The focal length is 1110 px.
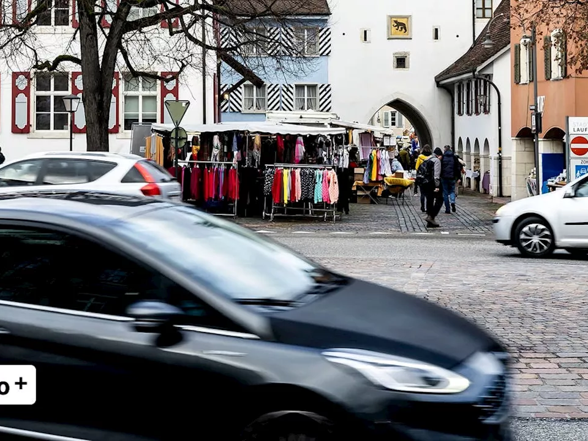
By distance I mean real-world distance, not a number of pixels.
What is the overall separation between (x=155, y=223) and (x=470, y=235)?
1905 centimetres

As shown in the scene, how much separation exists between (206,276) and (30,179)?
41.8 ft

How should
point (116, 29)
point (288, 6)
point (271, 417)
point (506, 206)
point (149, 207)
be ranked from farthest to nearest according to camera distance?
point (288, 6)
point (116, 29)
point (506, 206)
point (149, 207)
point (271, 417)

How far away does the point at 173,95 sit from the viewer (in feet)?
143

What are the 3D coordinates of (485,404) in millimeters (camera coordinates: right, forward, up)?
(786, 4535, -756)

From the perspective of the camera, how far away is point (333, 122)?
35856 mm

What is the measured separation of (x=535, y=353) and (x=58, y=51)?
38016 mm

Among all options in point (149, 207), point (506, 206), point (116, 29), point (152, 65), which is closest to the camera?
point (149, 207)

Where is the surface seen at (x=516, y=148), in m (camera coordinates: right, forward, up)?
(8.49, 42.08, 2.74)

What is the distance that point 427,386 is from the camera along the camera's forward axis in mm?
4392

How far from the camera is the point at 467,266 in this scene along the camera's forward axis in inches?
600

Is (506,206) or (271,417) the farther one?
(506,206)

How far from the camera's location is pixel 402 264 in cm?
1520

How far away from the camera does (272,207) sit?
2702 cm

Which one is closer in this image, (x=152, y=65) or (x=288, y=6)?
(x=288, y=6)

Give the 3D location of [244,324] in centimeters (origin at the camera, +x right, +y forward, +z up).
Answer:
(-20, 450, -42)

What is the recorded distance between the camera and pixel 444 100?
61.5 m

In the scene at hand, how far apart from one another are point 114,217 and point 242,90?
176 ft

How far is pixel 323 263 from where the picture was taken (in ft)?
51.8

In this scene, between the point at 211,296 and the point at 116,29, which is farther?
the point at 116,29

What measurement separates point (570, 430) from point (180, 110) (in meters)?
22.7

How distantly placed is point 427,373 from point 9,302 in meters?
1.80

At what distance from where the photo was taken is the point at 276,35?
2994 cm
